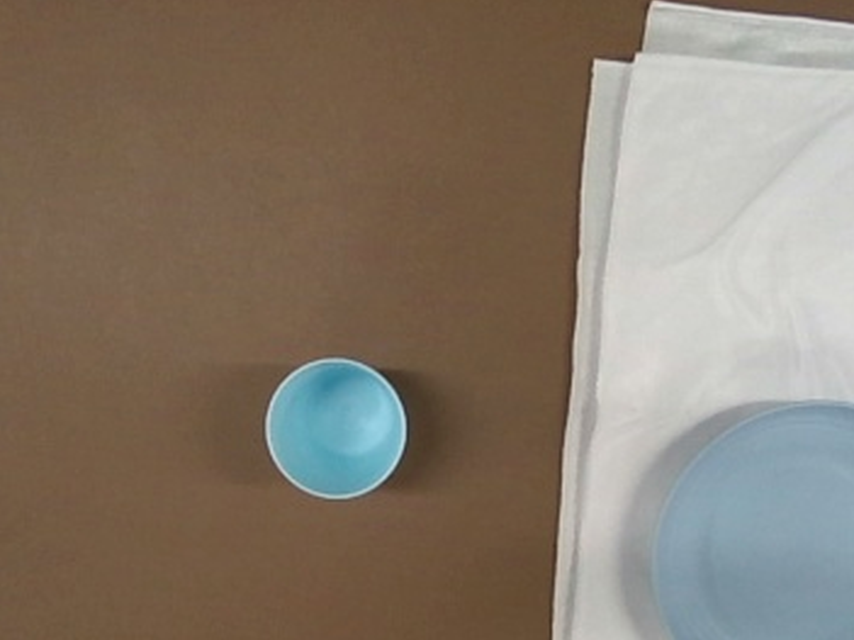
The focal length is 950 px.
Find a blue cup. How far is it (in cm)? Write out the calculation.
Location: (336, 414)
Opposite edges: (266, 428), (405, 428)
Apparent span = 405 - 266 = 139 px
Actual span ≈ 8.3 cm
Depth = focal length · actual span / apparent span = 950 · 8.3 / 139 = 56.7 cm
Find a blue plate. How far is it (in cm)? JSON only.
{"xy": [811, 553], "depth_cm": 59.4}
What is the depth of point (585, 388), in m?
0.588
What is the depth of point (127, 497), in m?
0.599
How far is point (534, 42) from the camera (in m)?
0.563
